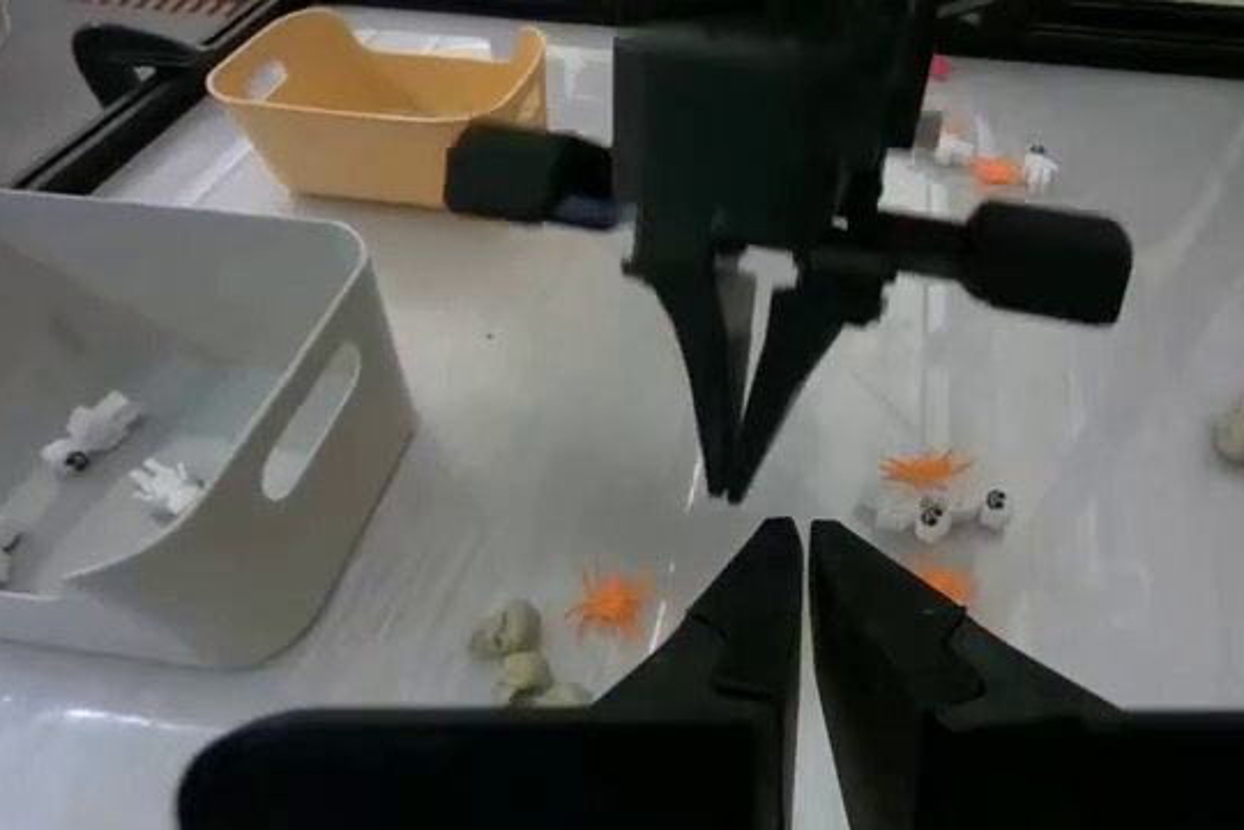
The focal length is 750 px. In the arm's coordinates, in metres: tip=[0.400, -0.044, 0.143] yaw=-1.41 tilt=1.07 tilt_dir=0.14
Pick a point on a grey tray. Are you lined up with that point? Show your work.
Grey tray: pixel (249, 450)
Going straight down, the gripper lands at: (757, 813)
Error right in the picture ≈ -0.141 m
Error up in the picture ≈ 0.068 m
Picture right, in the arm's axes = (cos(yaw), sin(yaw)) = (cos(-1.41), sin(-1.41)) = (0.160, -0.987)
Picture up, in the arm's axes = (-sin(yaw), cos(yaw)) = (0.987, 0.160)
Move = error right * picture right + error up * picture up = -0.141 * (0.160, -0.987) + 0.068 * (0.987, 0.160) = (0.045, 0.150) m
New position = tip + move = (0.400, -0.044) + (0.045, 0.150) = (0.445, 0.106) m
Distance to move = sqrt(0.045^2 + 0.150^2) = 0.157 m
Lined up (within 0.02 m)? 0.157 >= 0.02, so no
